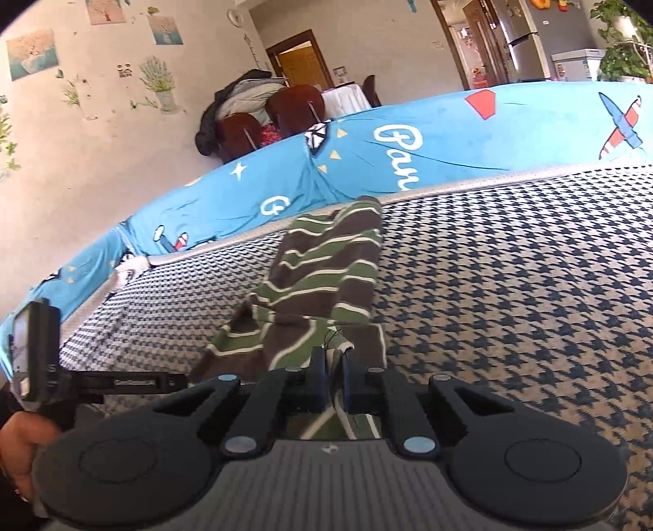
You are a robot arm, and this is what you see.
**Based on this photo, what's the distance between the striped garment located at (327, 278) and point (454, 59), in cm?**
429 centimetres

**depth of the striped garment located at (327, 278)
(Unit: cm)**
35 centimetres

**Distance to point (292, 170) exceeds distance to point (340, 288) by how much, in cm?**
26 centimetres

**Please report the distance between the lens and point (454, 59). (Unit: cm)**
296 centimetres

